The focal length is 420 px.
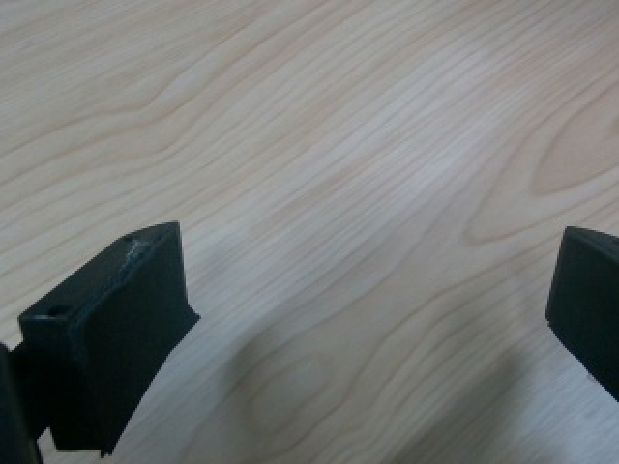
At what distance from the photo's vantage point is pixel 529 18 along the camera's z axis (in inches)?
6.45

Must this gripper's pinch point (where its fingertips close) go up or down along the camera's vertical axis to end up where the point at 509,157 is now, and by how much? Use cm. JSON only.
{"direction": "up", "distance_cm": 3.2}

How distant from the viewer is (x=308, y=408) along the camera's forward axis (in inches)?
4.19

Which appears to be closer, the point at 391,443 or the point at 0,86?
the point at 391,443

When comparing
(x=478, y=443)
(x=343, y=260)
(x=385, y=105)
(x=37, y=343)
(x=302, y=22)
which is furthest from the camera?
(x=302, y=22)

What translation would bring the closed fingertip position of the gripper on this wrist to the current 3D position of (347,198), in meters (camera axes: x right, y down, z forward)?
(-0.003, -0.018, 0.021)

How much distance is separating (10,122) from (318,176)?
0.125m

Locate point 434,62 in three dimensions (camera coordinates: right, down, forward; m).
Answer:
(0.048, -0.065, 0.158)

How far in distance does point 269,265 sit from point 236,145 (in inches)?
1.90

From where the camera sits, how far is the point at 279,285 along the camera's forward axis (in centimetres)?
12.3

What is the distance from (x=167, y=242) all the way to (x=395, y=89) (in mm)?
108

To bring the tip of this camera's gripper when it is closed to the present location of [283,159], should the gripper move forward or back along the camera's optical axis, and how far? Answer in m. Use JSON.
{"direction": "forward", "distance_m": 0.031}

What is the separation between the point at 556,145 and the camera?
13.4cm

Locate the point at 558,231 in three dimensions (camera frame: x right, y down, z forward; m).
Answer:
(0.074, 0.000, 0.120)

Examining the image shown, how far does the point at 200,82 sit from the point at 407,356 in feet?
0.420

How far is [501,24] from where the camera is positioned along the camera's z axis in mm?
164

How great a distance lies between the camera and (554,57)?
0.153 metres

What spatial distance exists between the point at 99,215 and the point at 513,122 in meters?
0.143

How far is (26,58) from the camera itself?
0.186 m

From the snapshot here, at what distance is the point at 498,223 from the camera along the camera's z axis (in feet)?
0.406

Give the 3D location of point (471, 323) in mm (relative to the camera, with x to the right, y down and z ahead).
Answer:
(44, 25, 111)

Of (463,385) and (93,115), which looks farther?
(93,115)

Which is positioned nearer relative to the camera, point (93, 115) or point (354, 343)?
point (354, 343)

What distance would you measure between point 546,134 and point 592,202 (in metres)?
0.028

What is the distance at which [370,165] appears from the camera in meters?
0.139

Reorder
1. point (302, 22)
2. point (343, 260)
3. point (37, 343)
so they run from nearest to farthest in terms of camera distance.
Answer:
1. point (37, 343)
2. point (343, 260)
3. point (302, 22)

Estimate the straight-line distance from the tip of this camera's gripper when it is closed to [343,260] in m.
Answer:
0.012
